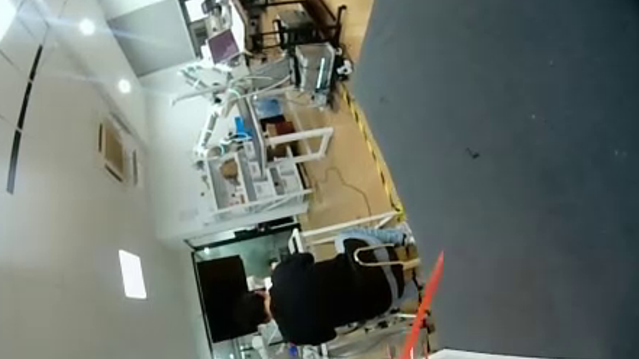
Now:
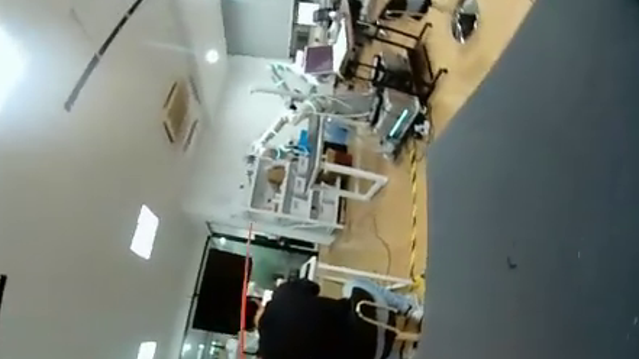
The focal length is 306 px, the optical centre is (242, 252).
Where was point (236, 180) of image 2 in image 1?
[195, 189]
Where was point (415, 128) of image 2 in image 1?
[337, 71]
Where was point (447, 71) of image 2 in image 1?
[345, 7]
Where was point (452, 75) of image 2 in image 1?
[352, 8]
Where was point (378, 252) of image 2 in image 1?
[354, 198]
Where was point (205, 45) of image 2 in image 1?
[113, 79]
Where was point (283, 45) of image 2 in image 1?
[185, 47]
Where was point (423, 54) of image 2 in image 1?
[318, 0]
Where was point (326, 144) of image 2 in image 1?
[263, 121]
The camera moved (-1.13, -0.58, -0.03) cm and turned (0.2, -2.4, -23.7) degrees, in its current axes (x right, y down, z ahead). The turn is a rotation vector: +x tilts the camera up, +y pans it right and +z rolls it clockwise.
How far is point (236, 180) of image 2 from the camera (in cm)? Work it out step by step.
Match in image 1: (195, 189)
Lens distortion: small
Without the rotation = (195, 189) rotated by (-0.2, 2.4, 23.7) degrees = (237, 179)
Parallax in x = 237 − 236 = 1 px, too small to triangulate
Estimated depth ≈ 489.6 cm
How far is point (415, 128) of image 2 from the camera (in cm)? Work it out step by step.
Match in image 1: (337, 71)
Lens distortion: too large to triangulate
Estimated depth ≈ 194.9 cm
